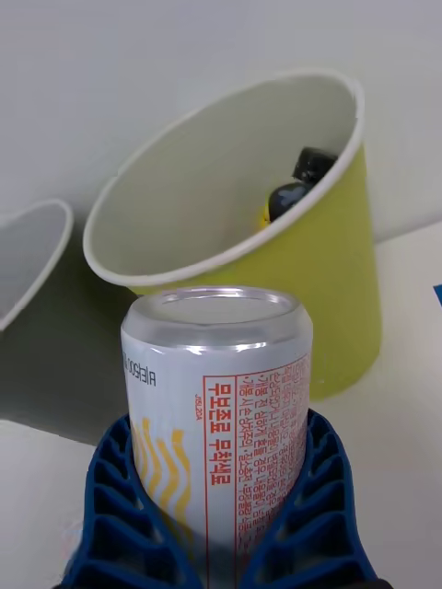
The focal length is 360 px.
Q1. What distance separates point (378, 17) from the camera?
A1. I'd say 25.9 centimeters.

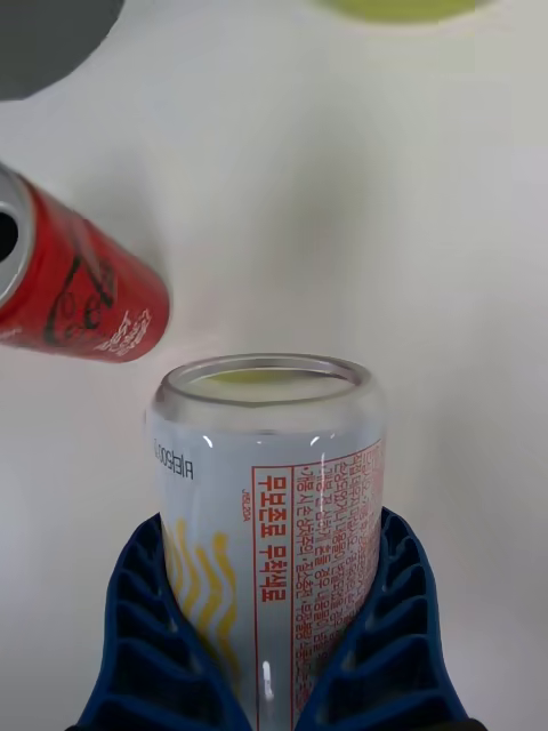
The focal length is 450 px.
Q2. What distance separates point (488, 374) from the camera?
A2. I'd say 19.7 centimeters.

